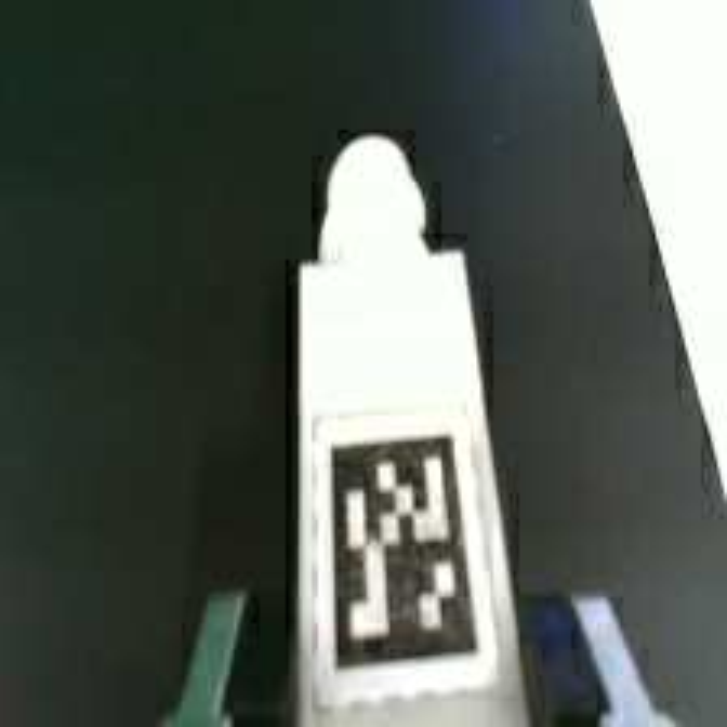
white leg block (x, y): 391,391
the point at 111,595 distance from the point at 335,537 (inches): 2.2
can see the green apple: no
